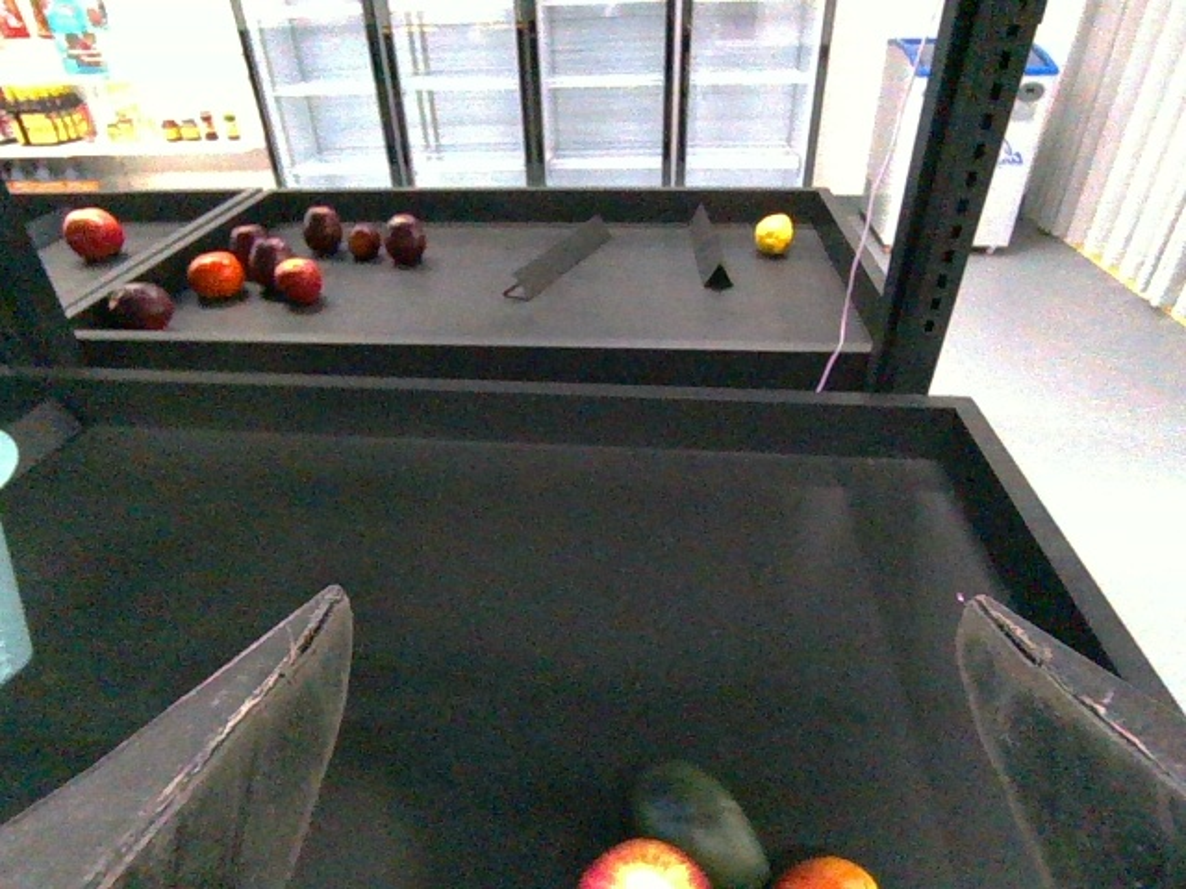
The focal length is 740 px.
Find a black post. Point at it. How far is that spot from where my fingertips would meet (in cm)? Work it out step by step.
Where the fingertips would meet: pixel (651, 619), depth: about 10.0 cm
Black post: pixel (986, 36), depth: about 62.6 cm
Ahead = object depth - fingertip depth = 62.6 - 10.0 = 52.6 cm
Right of the fingertips: about 32.9 cm
Down from the fingertips: about -38.1 cm
Distance = sqrt(ahead^2 + right^2 + down^2) = sqrt(52.6^2 + 32.9^2 + (-38.1)^2) = 72.8 cm
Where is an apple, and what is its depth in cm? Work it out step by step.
Pixel: (93, 232)
Opposite edges: (93, 208), (93, 260)
Size in the image = 260 - 208 = 52 px
Real size: about 9.6 cm
Depth = focal length * real size / size in the image = 740 * 9.6 / 52 = 136.6 cm
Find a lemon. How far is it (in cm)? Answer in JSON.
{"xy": [775, 230], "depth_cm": 136.6}
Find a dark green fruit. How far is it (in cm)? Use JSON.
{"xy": [681, 806], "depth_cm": 45.4}
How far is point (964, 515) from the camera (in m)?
0.756
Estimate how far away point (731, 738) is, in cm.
54.2
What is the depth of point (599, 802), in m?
0.498
